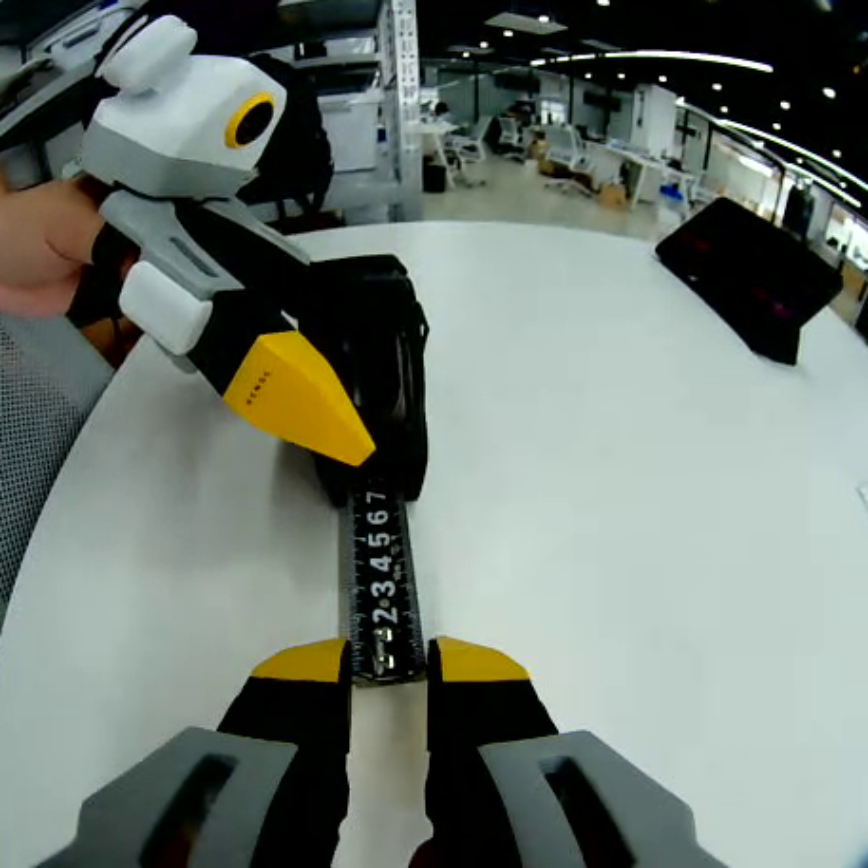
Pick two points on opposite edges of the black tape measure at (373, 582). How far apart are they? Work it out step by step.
Physical size ≈ 2.1 cm
Edges: (346, 586), (412, 578)
Apparent size = sqrt((412 - 346)^2 + (586 - 578)^2) = 66 px
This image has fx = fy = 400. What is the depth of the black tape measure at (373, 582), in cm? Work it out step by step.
Depth = focal length * physical size / apparent size = 400 * 2.1 / 66 = 12.7 cm
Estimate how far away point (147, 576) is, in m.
0.15
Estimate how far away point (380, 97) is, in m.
0.80
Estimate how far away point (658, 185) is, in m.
3.06
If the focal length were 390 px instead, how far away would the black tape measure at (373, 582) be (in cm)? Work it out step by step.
Depth = focal length * physical size / apparent size = 390 * 2.1 / 66 = 12.4 cm
